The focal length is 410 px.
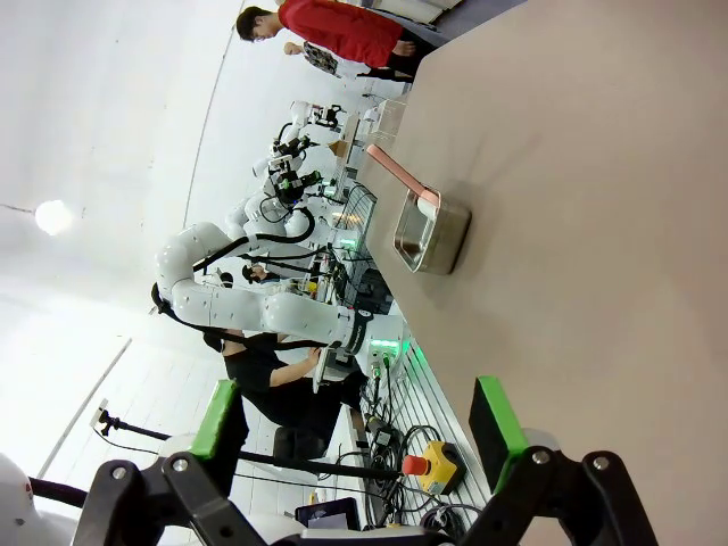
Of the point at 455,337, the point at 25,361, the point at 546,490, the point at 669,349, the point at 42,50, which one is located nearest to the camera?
the point at 546,490

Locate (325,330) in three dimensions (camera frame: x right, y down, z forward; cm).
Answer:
(-10.4, 13.3, 109.5)

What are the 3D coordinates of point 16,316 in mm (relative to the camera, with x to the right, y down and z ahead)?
(-3524, 368, 3114)

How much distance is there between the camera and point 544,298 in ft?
1.281

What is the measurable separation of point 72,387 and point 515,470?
376.3 cm

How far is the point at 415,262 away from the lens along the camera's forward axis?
646 millimetres

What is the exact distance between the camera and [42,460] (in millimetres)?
2017

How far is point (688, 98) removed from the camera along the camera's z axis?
9.23 inches

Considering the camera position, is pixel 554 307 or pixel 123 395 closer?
pixel 554 307

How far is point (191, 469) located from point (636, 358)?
0.300 meters

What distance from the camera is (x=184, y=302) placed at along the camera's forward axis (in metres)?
1.014

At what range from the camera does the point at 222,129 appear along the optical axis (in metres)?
4.040

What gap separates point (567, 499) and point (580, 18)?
527 mm

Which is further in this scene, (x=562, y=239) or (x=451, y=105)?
(x=451, y=105)

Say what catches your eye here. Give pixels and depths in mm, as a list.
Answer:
- table (592, 171): 351 mm
- pan (432, 233): 573 mm

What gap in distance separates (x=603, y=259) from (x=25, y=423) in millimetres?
3456

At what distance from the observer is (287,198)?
1260 millimetres

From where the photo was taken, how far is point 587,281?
1.098 feet
